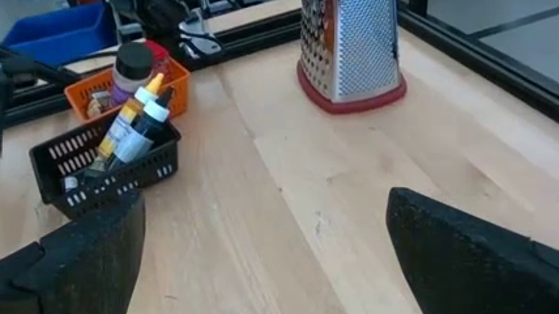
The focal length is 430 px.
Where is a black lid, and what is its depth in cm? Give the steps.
Pixel: (133, 64)
Edges: (116, 60), (152, 60)
Size in the image = 152 − 116 = 36 px
True size ≈ 4.3 cm
Depth = focal length × true size / size in the image = 430 × 4.3 / 36 = 51.4 cm
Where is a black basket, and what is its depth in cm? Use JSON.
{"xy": [63, 156], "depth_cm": 51.6}
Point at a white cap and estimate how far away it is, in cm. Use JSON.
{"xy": [157, 111], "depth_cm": 47.5}
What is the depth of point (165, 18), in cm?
61.0
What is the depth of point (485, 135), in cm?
45.3
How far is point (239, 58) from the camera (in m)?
0.695
